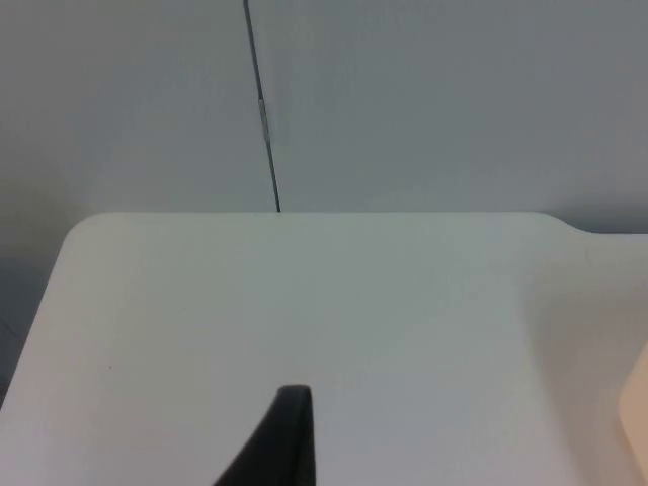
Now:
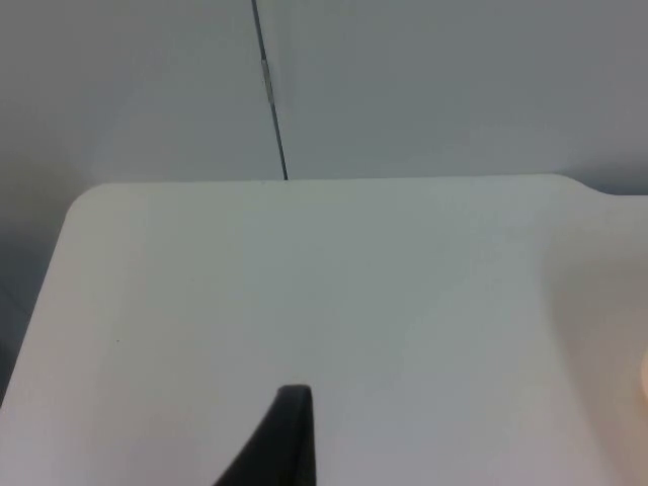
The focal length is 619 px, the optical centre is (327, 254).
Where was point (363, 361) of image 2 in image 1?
[352, 392]
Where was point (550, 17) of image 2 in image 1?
[532, 65]
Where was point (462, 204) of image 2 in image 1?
[449, 239]
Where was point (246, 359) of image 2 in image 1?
[236, 388]
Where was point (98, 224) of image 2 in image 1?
[95, 253]
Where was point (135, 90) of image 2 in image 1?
[135, 125]
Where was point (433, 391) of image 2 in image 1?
[419, 422]
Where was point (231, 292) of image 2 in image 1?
[223, 321]
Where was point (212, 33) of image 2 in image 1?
[211, 74]
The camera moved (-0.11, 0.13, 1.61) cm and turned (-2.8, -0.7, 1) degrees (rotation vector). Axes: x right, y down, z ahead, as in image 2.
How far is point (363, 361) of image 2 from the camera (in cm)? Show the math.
Match in image 1: (352, 392)
Lens distortion: small
With the camera's turn undone = (352, 392) rotated by (2.8, 0.7, -1) degrees = (361, 360)
Shift in x = 361 - 363 = -2 px, too small to triangulate
Depth by eye ≈ 50.7 cm
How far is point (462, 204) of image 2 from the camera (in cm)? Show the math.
Match in image 1: (449, 239)
Lens distortion: small
With the camera's turn undone = (449, 239) rotated by (2.8, 0.7, -1) degrees = (457, 206)
Shift in x = 457 - 462 = -5 px, too small to triangulate
Depth by eye ≈ 60.3 cm
